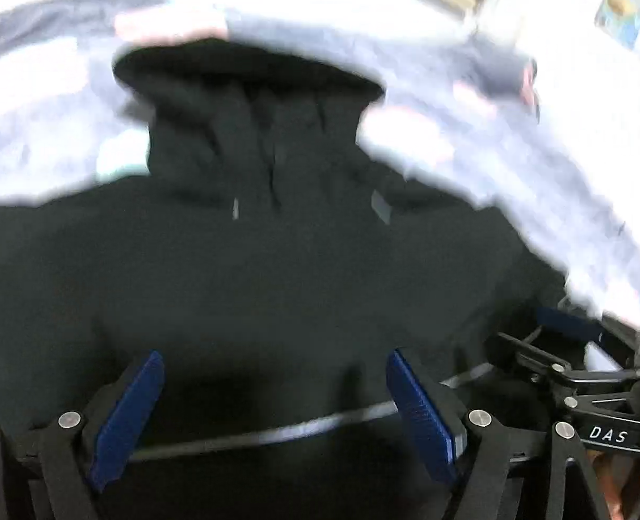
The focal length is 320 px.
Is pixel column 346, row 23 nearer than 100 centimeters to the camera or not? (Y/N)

Y

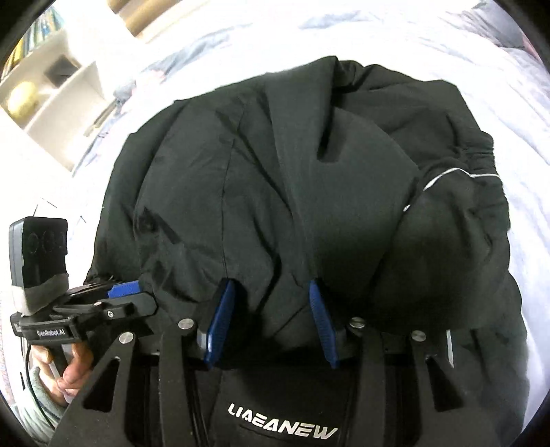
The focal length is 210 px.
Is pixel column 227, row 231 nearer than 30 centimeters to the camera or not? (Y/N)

Y

